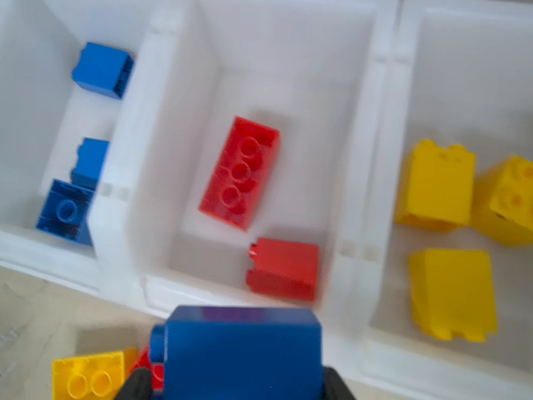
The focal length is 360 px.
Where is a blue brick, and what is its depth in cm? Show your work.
Position in the image: (242, 398)
Edges: (164, 385), (321, 388)
Apparent size = sqrt((321 - 164)^2 + (388 - 385)^2) = 157 px
Actual size: about 3.7 cm
Depth = focal length * actual size / apparent size = 360 * 3.7 / 157 = 8.5 cm
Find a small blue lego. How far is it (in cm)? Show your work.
Position in the image: (102, 69)
Edges: (94, 92), (109, 47)
Apparent size = sqrt((109 - 94)^2 + (92 - 47)^2) = 47 px
Actual size: about 3.5 cm
Depth = focal length * actual size / apparent size = 360 * 3.5 / 47 = 26.8 cm
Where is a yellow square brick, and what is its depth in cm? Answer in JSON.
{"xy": [520, 195], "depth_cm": 18.6}
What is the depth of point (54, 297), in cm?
26.5
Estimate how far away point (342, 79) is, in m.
0.25
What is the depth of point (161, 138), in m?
0.20
